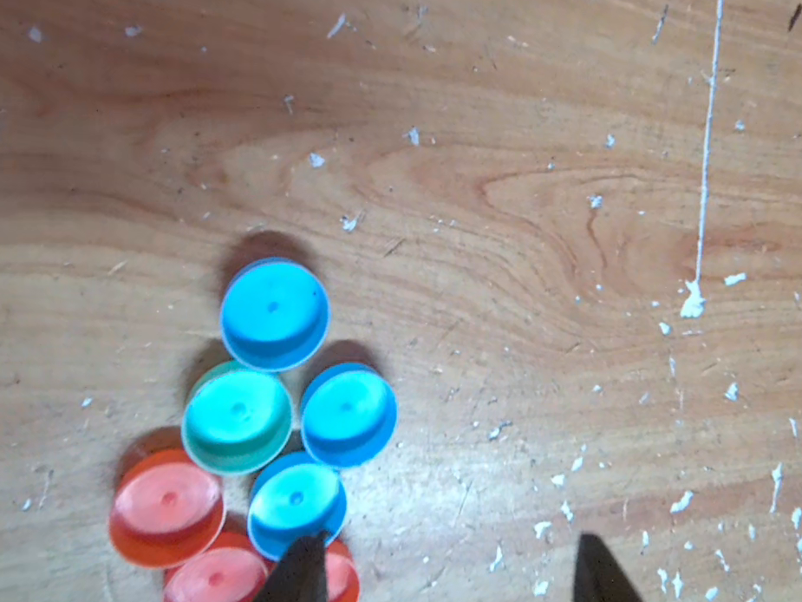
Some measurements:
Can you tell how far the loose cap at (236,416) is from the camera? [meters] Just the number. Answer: 0.152
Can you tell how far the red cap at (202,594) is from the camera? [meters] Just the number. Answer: 0.157
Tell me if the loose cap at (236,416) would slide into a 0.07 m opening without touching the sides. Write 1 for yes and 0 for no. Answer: 1
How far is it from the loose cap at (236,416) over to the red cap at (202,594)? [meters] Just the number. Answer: 0.048
